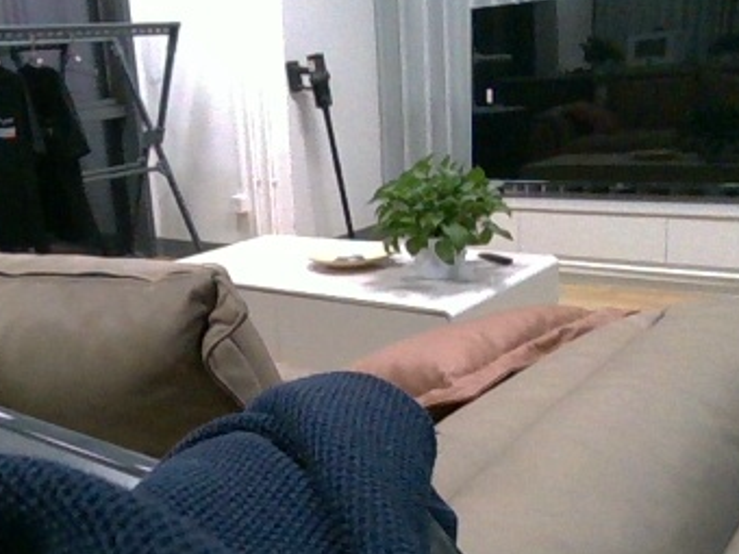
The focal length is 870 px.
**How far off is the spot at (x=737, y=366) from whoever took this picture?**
Approx. 39.6 inches

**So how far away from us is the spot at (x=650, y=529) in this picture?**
Approx. 26.7 inches

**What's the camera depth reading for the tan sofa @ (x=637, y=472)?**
Approx. 29.1 inches

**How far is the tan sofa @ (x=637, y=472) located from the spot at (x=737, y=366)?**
Approx. 12.9 inches

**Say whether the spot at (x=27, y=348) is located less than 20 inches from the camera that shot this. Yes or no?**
No

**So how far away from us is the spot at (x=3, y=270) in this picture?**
Approx. 35.0 inches

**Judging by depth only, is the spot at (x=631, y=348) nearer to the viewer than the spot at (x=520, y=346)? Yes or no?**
Yes

